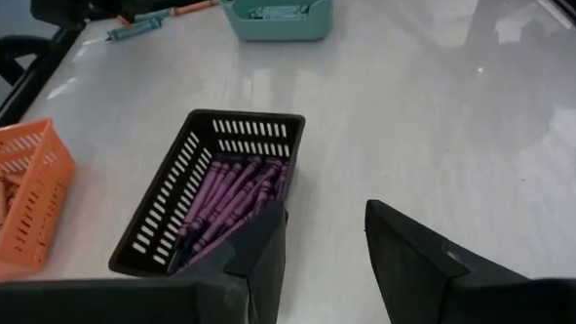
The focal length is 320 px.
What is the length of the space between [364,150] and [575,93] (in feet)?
0.773

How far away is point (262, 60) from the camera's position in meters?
0.440

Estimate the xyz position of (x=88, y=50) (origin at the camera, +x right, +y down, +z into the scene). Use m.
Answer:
(-0.334, -0.187, 0.531)

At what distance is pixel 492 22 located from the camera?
419 millimetres

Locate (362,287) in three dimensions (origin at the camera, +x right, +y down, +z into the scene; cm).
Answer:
(5.6, 9.4, 23.6)

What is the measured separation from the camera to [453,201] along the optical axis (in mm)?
268

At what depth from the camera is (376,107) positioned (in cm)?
35.1

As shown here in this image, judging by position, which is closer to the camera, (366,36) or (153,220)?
(153,220)

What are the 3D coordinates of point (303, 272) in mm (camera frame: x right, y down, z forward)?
(13, 88, 250)

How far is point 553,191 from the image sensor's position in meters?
0.260

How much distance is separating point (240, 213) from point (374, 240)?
0.206 meters

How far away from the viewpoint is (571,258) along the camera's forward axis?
0.743 ft

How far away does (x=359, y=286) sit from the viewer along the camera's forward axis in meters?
0.237

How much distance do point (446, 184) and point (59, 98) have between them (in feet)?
1.679

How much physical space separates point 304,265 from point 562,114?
30.0cm

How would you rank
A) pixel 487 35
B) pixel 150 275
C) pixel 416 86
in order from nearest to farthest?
pixel 150 275 → pixel 416 86 → pixel 487 35

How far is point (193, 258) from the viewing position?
0.268 meters

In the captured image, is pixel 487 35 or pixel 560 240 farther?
pixel 487 35

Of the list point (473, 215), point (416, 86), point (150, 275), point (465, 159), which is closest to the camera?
point (150, 275)

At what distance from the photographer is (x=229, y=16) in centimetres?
43.5

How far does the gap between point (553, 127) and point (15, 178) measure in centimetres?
55.4

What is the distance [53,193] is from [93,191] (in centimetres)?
3.4
